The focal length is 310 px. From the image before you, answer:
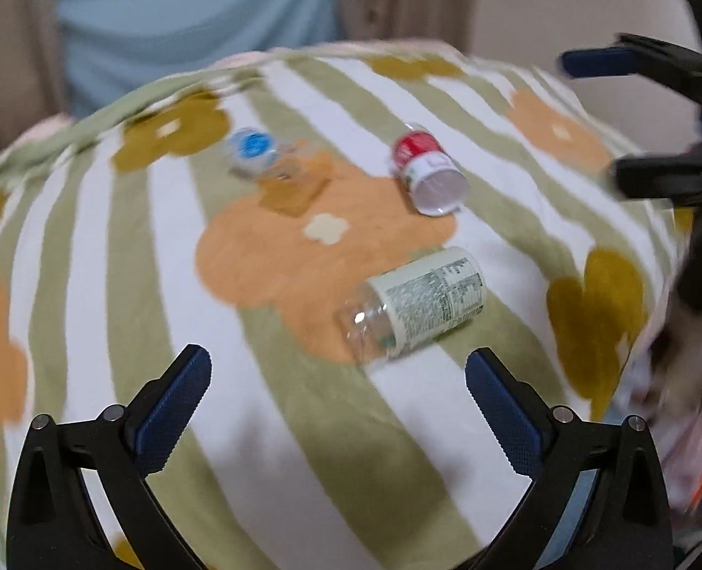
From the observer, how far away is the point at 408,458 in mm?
191

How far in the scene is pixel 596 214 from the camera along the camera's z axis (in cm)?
34.7

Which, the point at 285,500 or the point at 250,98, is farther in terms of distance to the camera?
the point at 250,98

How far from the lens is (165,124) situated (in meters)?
0.456

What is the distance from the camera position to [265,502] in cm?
16.7

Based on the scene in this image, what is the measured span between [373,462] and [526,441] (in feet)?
0.486

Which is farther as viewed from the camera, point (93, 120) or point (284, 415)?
point (93, 120)

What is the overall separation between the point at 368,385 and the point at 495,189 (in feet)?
1.003

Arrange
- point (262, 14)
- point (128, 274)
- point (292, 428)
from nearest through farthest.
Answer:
point (292, 428)
point (128, 274)
point (262, 14)

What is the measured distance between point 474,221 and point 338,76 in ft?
1.444

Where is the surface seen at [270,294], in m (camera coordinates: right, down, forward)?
(-0.072, 0.009, 0.269)

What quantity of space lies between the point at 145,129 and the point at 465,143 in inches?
23.45

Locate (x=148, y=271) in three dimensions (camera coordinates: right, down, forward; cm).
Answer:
(-21.7, -1.2, 28.1)

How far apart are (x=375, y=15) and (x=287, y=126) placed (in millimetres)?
808

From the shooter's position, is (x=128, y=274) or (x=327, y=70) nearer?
(x=128, y=274)

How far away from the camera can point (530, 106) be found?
514 mm

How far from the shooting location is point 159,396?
0.075m

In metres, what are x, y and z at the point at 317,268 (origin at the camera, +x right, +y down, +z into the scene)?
(-0.031, -0.015, 0.288)

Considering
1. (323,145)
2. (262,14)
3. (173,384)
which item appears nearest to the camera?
(173,384)

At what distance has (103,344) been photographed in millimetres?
224

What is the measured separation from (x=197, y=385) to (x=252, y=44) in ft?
3.951

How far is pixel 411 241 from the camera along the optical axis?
305mm

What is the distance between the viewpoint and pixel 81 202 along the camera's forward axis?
33.5cm
